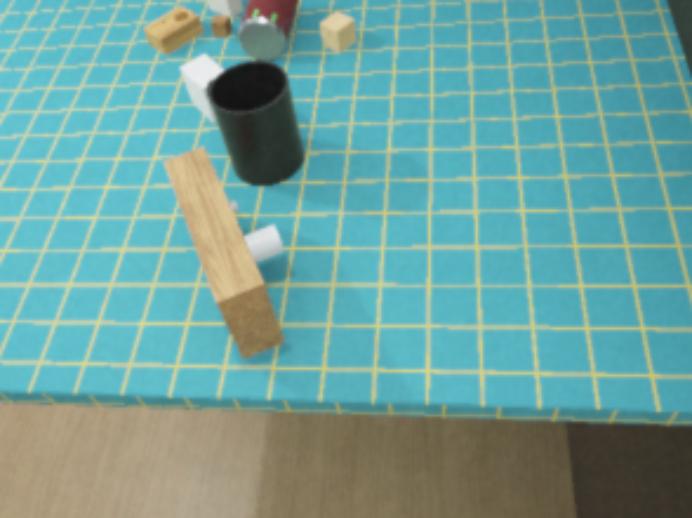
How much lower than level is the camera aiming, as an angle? About 51 degrees.
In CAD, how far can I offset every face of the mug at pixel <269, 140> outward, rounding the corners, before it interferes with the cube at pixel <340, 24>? About 7 inches.
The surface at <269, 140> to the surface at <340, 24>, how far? About 10 inches.
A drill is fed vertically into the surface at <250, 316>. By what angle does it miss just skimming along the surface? About 0 degrees.
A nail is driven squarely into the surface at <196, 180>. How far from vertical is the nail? About 0 degrees.
